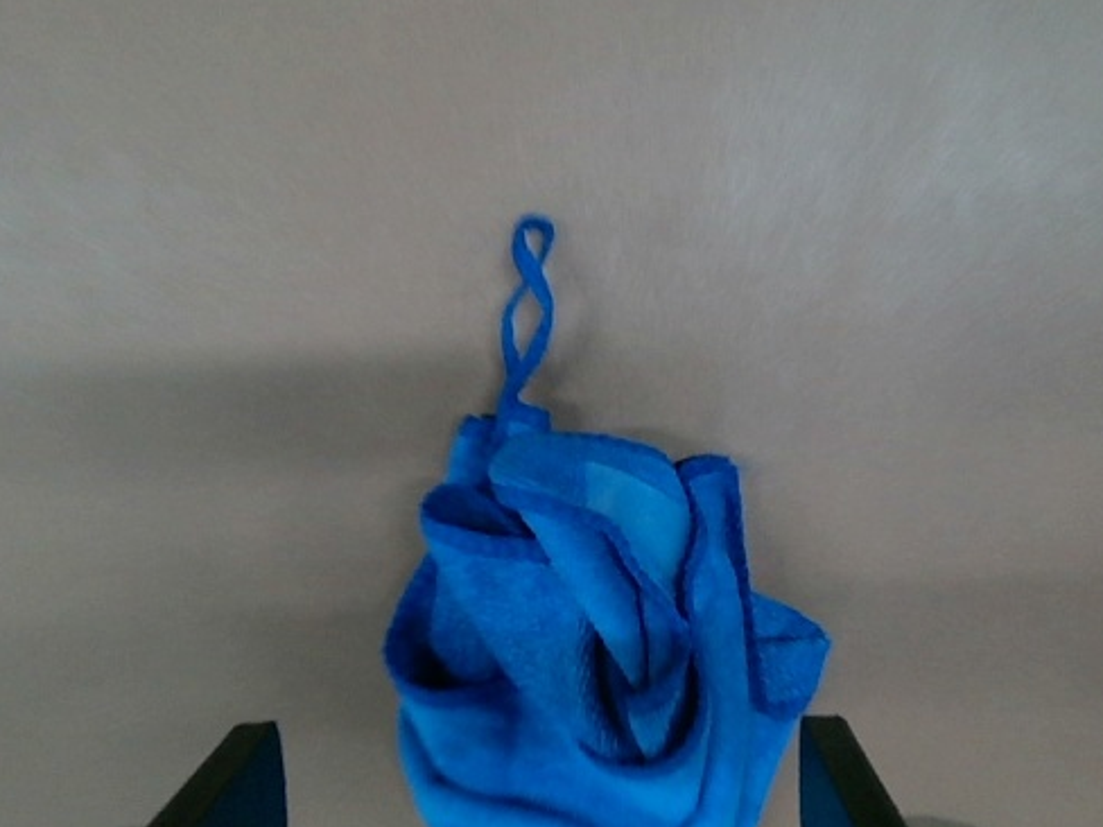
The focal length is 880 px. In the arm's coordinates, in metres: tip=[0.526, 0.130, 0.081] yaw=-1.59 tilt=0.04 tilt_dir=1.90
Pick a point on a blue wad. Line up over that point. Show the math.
Blue wad: at (595, 672)
Where the gripper would land: (560, 636)
Error right in the image ≈ 0.008 m
Error up in the image ≈ -0.010 m
Image right, in the arm's axes = (cos(yaw), sin(yaw)) = (cos(-1.59), sin(-1.59)) = (-0.019, -1.000)
Image up, in the arm's axes = (-sin(yaw), cos(yaw)) = (1.000, -0.019)
Move = error right × image right + error up × image up = 0.008 × (-0.019, -1.000) + (-0.010) × (1.000, -0.019) = (-0.010, -0.008) m
Target = tip + move = (0.526, 0.130) + (-0.010, -0.008) = (0.516, 0.122) m
Length of the move = √((-0.010)² + (-0.008)²) = 0.013 m
Lined up before the move (within 0.02 m)? 0.013 < 0.02, so yes
